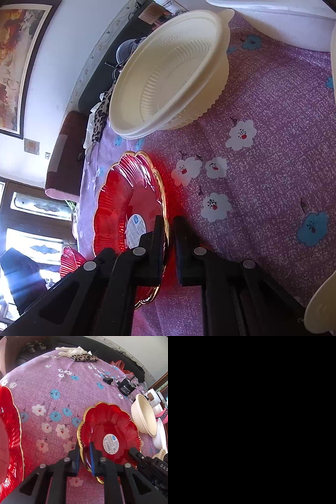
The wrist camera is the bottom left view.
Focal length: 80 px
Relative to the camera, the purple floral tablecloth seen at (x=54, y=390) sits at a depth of 6.1 in.
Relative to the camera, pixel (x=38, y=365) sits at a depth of 6.7 in.
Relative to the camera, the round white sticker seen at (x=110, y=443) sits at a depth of 6.0 in.
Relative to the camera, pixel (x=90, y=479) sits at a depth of 4.1 in.
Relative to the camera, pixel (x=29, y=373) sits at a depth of 5.6 in.
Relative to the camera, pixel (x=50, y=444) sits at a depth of 4.3 in.
